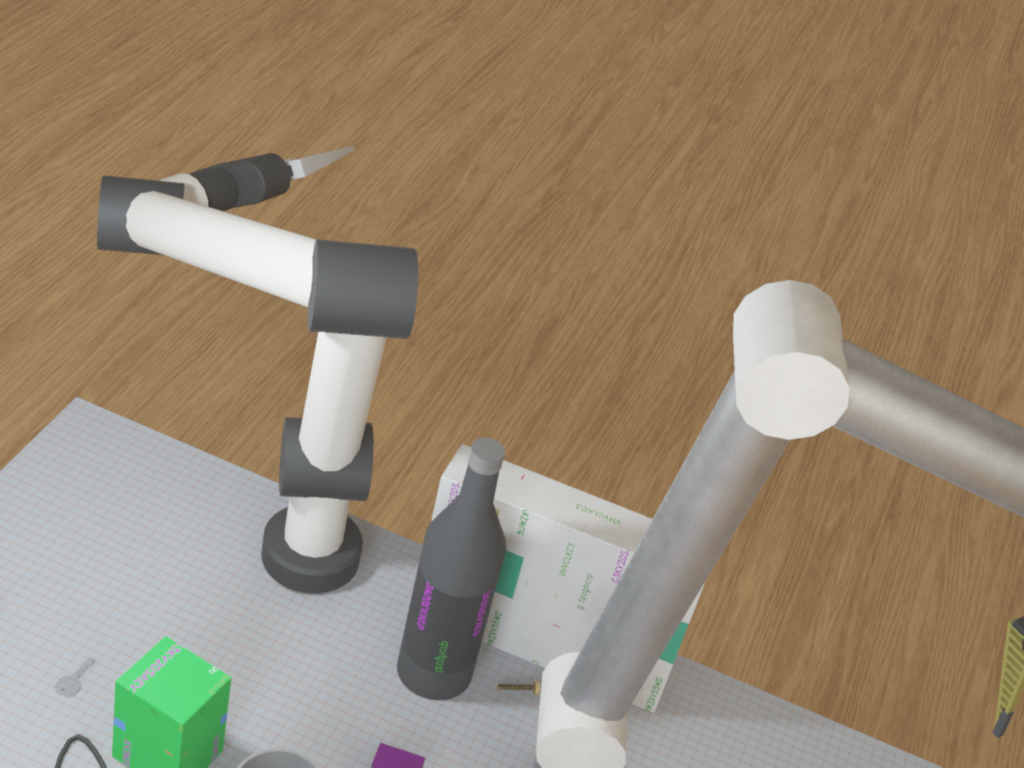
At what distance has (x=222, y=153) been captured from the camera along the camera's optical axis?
11.206ft

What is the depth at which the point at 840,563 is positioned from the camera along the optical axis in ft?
9.21

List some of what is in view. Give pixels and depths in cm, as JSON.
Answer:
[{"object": "key", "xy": [72, 681], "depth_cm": 150.0}, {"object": "box", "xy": [170, 710], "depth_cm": 136.8}]

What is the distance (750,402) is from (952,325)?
2.48 meters

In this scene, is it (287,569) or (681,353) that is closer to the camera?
(287,569)

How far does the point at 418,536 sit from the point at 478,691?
3.572ft

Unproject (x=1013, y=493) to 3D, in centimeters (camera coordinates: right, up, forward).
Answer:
(35.2, -7.7, 113.0)

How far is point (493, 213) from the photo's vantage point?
3.44m

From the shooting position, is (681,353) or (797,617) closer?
(797,617)

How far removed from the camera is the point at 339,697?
1548 millimetres

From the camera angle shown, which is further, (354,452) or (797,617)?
(797,617)

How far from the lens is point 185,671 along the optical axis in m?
1.40

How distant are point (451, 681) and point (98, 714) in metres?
0.33

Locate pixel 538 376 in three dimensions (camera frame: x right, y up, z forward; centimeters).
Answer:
(5.0, 1.4, 304.5)

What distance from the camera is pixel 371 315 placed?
4.402 feet

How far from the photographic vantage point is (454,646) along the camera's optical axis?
1517 mm

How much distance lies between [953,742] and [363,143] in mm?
1809

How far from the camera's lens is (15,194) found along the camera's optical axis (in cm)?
317.0
